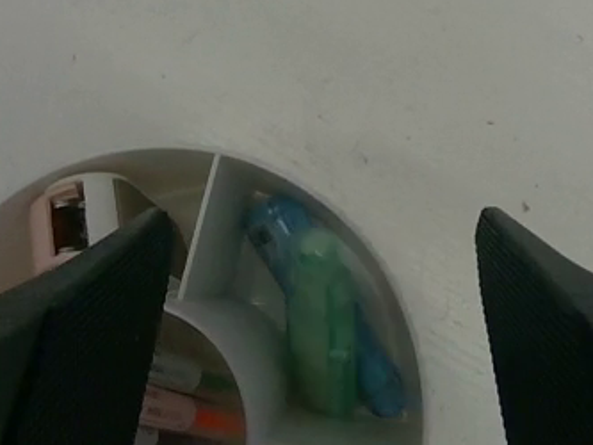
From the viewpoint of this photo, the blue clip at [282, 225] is 9in away.
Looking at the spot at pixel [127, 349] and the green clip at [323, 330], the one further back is the green clip at [323, 330].
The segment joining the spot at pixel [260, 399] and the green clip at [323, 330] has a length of 2in.
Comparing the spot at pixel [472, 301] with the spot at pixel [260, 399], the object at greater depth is the spot at pixel [472, 301].
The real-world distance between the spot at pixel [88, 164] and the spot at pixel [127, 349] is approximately 4in.
